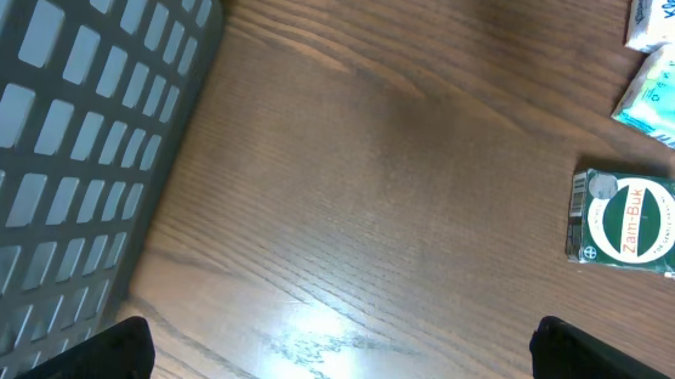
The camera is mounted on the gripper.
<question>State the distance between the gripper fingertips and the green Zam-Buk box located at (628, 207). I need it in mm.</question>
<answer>252</answer>
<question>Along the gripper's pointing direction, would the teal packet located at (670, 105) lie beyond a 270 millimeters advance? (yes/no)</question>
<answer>No.</answer>
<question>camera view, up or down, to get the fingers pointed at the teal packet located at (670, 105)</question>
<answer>up</answer>
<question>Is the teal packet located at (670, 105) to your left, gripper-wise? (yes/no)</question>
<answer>No.</answer>
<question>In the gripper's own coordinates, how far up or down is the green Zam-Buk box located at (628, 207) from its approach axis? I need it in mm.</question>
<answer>down 44</answer>
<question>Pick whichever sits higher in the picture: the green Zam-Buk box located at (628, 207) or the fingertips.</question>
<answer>The green Zam-Buk box located at (628, 207).</answer>
